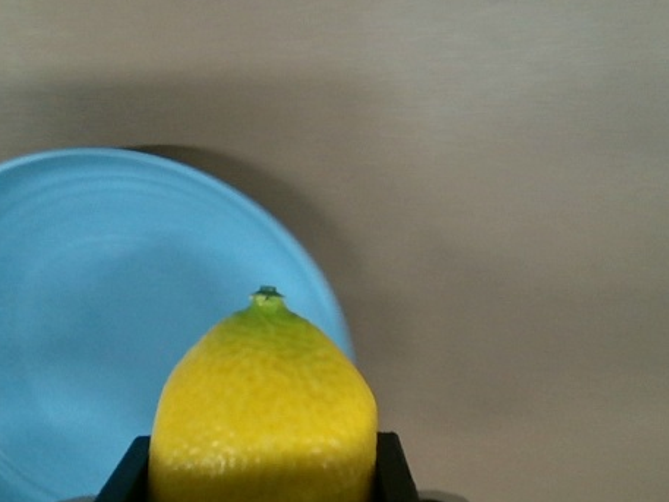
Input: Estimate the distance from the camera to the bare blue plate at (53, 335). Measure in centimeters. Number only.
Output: 24.7
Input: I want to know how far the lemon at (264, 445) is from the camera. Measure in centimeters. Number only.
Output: 12.0
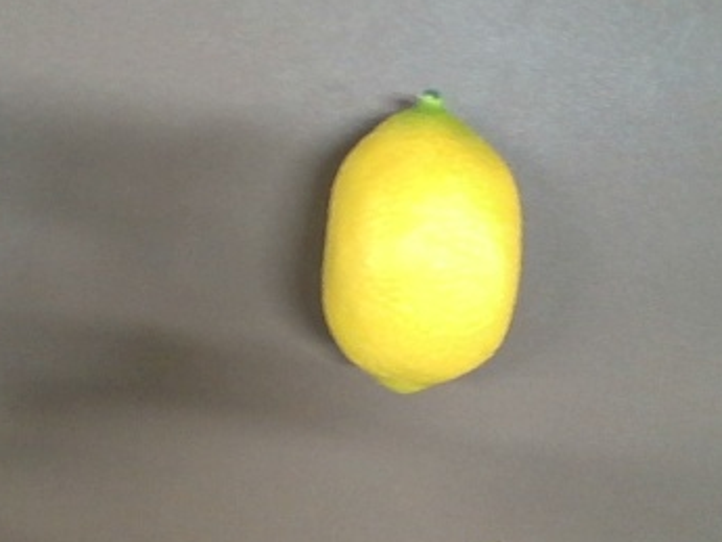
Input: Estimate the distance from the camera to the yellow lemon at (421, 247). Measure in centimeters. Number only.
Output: 22.7
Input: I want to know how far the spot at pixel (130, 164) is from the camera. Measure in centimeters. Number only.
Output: 27.4
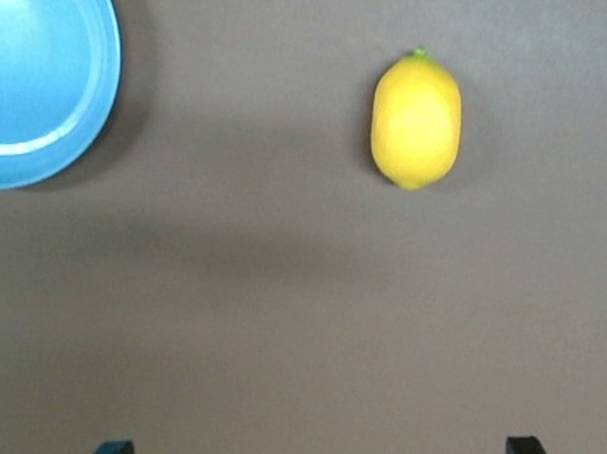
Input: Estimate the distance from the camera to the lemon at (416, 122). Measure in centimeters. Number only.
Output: 38.5
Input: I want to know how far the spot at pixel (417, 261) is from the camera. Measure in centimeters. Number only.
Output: 46.8
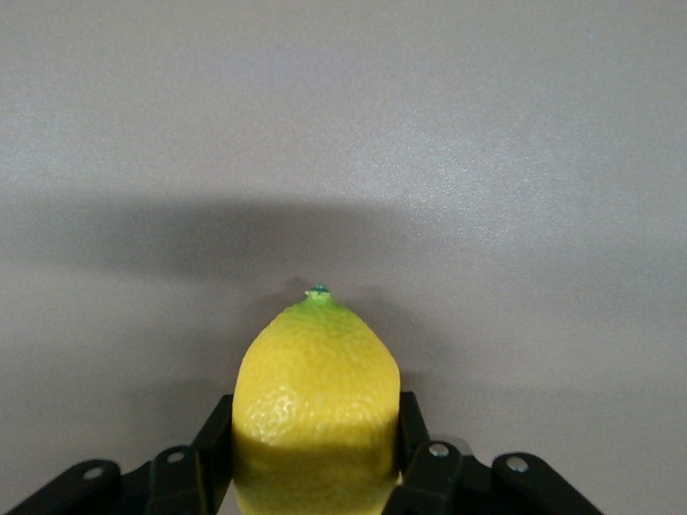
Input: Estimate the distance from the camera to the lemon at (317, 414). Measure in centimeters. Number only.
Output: 11.9
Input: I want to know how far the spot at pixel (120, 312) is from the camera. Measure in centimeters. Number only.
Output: 17.2
